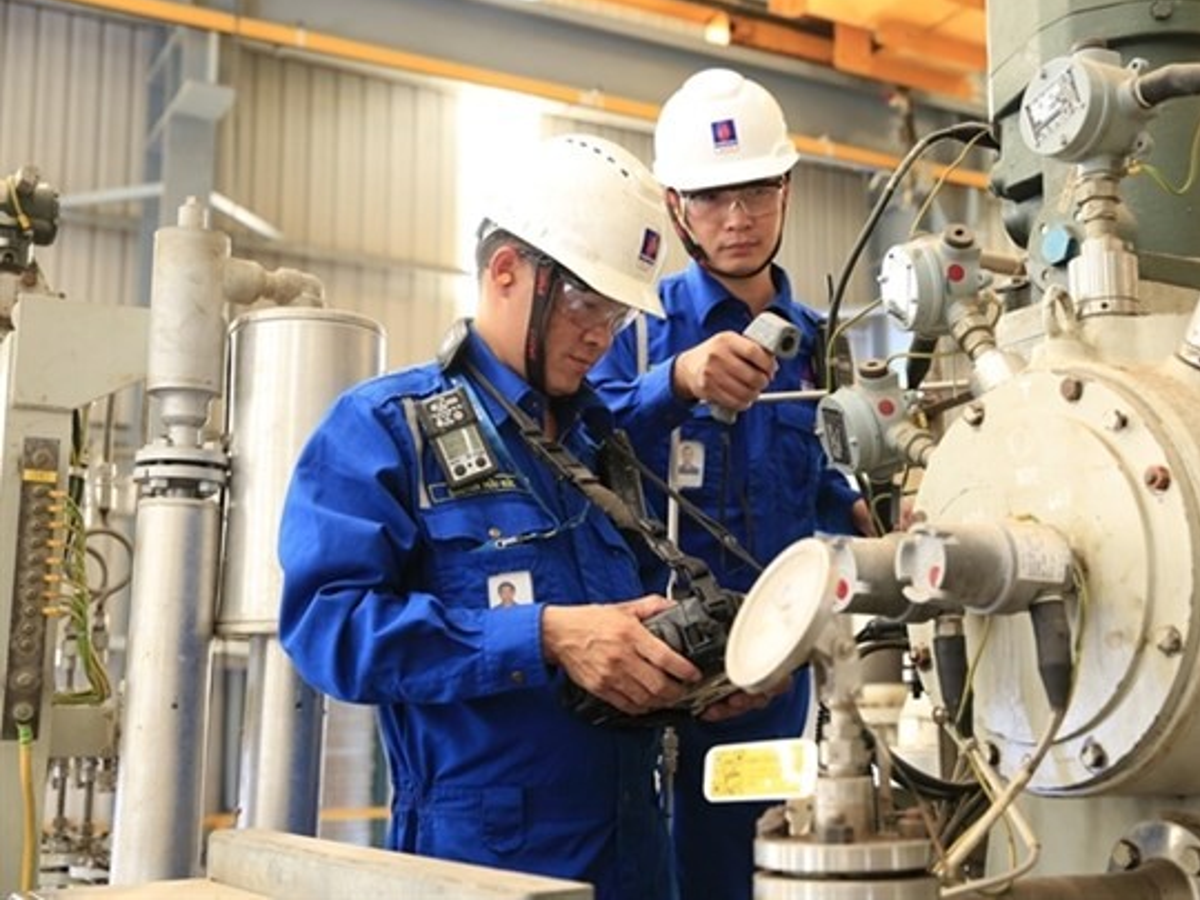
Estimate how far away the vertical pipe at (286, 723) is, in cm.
202.0
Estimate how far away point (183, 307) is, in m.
2.096
